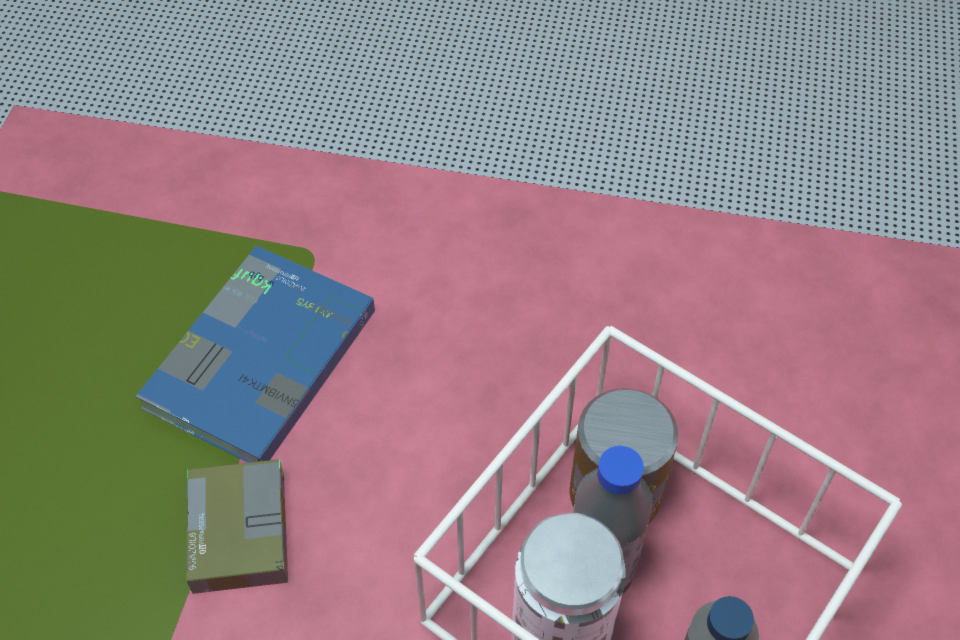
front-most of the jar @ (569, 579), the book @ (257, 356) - the jar
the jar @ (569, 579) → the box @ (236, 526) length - 29.1 centimetres
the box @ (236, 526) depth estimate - 95.1 centimetres
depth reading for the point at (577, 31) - 247.5 centimetres
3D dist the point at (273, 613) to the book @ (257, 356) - 22.3 centimetres
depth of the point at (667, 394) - 104.9 centimetres
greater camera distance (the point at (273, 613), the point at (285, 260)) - the point at (285, 260)
